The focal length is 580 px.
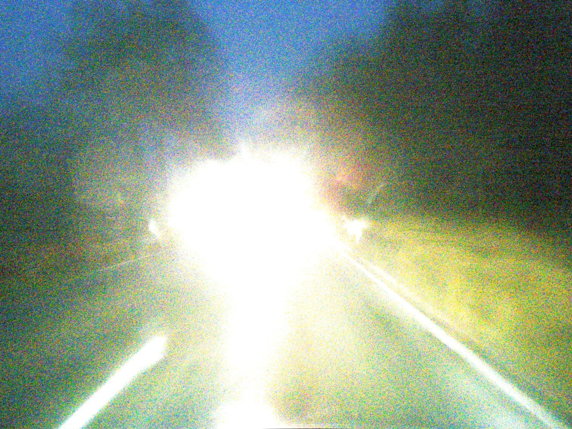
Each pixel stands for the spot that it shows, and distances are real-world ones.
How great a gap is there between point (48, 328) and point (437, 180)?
24112 millimetres

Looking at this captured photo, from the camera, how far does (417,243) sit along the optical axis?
20.8 meters

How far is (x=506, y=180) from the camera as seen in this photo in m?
20.5

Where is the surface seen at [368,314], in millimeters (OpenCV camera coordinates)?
(1283, 1470, 8895)

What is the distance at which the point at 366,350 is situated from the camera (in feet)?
21.4

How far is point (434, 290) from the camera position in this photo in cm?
977

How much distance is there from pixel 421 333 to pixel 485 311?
0.94 m

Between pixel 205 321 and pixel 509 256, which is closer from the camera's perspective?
pixel 205 321

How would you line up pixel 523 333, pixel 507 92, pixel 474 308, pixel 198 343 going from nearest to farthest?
pixel 523 333, pixel 198 343, pixel 474 308, pixel 507 92

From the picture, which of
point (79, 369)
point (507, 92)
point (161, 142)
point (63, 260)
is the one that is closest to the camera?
point (79, 369)

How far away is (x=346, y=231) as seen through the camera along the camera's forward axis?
26148mm

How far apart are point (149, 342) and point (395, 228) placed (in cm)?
2202

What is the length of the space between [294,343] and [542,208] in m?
13.1

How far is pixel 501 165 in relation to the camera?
69.9 ft

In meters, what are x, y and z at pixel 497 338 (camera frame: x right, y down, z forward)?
(2.41, 1.34, 6.52)

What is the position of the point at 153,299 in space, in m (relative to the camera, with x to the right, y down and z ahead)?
(-2.37, 1.46, 10.46)

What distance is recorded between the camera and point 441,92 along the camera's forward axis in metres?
24.2

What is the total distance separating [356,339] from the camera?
7.01m

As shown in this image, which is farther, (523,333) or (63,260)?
(63,260)

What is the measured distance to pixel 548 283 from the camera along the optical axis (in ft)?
31.8

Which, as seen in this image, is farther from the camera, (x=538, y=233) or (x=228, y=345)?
(x=538, y=233)

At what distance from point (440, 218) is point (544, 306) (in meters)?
20.6

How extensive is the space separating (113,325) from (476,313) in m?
4.90
